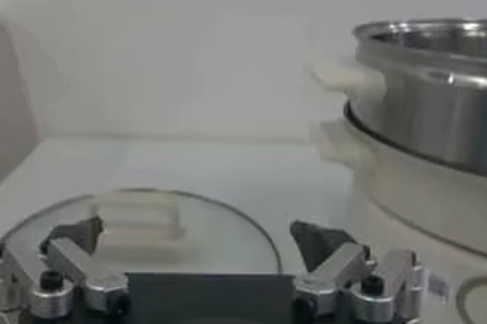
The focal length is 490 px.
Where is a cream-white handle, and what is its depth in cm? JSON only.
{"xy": [341, 147], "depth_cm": 39.9}
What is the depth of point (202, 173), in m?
0.646
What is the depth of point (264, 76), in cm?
73.8
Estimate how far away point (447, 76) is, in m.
0.314
